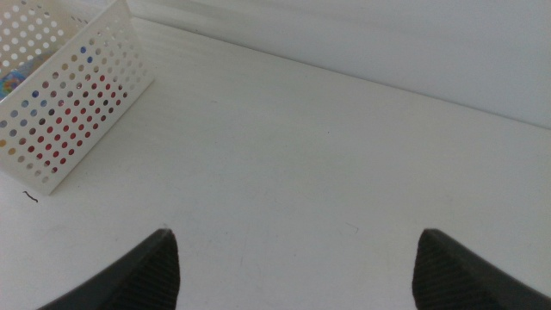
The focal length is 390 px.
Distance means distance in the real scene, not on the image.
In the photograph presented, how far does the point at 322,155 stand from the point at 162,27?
39.2 cm

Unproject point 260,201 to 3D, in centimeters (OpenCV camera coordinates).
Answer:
(-1.1, 5.2, 45.4)

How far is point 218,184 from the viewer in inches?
18.72

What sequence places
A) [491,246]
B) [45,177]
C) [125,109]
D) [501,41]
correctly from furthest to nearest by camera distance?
1. [125,109]
2. [45,177]
3. [501,41]
4. [491,246]

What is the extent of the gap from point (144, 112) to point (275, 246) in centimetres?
28.7

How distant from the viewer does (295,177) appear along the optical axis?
1.533ft

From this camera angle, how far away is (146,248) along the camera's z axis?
101 mm

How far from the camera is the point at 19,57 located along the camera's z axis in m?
0.569

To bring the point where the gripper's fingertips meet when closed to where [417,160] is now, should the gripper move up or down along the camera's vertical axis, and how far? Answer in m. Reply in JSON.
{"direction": "up", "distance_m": 0.028}

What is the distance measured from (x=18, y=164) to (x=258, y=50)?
1.196 feet

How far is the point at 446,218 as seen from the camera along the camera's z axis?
0.414 meters

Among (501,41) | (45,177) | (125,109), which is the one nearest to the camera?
(501,41)

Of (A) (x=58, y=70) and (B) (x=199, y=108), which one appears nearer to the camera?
(A) (x=58, y=70)

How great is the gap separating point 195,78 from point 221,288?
326 millimetres

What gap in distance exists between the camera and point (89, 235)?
1.503 ft

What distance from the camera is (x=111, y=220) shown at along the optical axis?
1.529 feet

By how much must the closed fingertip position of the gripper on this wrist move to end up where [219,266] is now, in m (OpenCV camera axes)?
(-0.062, 0.084, 0.296)

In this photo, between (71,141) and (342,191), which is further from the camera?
(71,141)

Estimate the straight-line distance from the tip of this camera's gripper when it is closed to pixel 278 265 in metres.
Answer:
0.300

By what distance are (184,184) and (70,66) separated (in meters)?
0.191

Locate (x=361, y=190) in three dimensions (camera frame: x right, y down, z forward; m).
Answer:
(0.104, 0.039, 0.446)

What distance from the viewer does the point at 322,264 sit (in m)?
0.402

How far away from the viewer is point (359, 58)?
0.530 m

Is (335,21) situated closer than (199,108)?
Yes

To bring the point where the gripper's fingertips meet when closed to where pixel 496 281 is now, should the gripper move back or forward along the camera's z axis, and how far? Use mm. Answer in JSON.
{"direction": "back", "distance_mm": 34}

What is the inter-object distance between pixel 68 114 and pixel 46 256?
16.9cm

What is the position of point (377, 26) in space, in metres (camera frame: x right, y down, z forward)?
(0.131, -0.160, 0.476)
